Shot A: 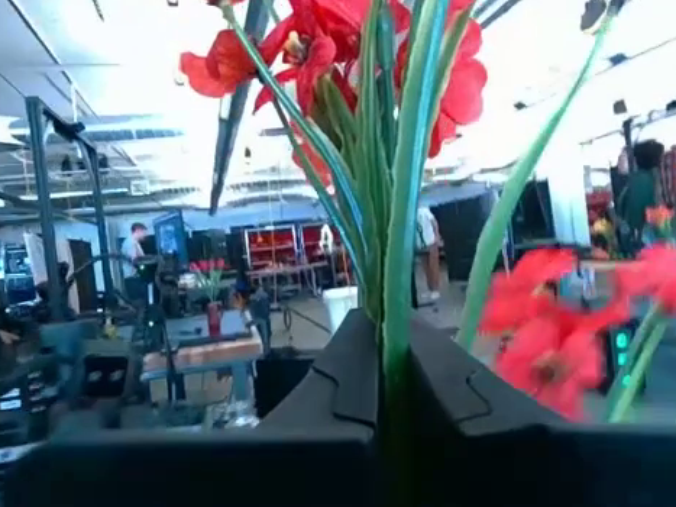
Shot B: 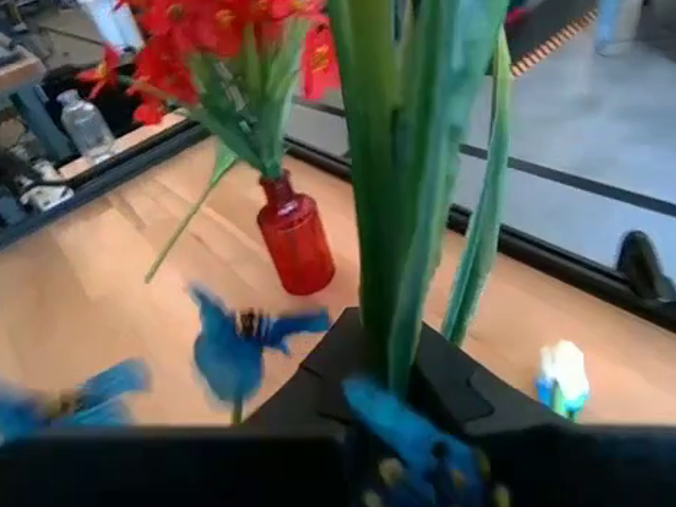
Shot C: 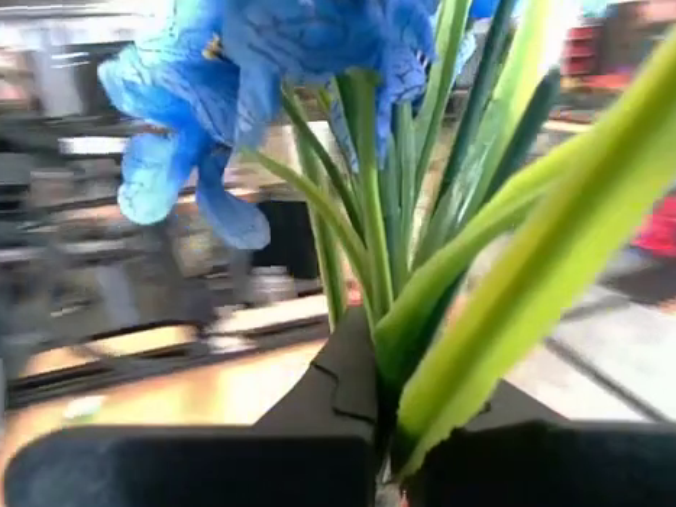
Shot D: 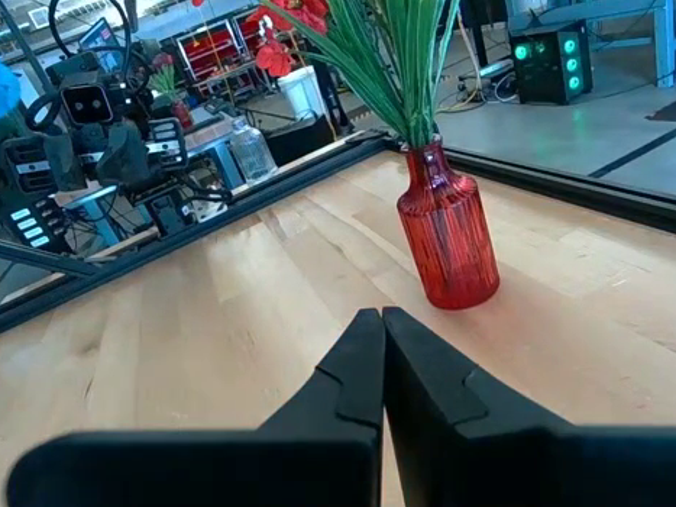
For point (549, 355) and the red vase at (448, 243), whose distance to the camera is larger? the red vase at (448, 243)
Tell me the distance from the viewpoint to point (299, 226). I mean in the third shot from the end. 43.8 cm
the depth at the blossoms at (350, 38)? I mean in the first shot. 12.0 cm
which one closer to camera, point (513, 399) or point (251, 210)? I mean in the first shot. point (513, 399)
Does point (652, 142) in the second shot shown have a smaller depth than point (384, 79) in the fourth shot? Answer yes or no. no
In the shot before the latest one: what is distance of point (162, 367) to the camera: 93.9 cm
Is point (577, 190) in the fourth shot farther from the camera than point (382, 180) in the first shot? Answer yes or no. yes
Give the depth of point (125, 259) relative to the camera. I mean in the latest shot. 74.0 cm
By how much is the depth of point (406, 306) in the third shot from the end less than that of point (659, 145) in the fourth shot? 220.9 cm
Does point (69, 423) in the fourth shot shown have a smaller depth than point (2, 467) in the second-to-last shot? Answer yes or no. yes
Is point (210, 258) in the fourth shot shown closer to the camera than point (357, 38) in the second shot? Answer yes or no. no
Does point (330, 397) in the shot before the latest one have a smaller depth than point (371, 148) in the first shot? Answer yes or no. yes
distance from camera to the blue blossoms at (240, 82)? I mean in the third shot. 9.5 cm
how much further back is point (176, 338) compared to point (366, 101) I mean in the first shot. 202.0 cm
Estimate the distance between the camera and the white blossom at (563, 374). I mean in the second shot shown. 32.6 cm
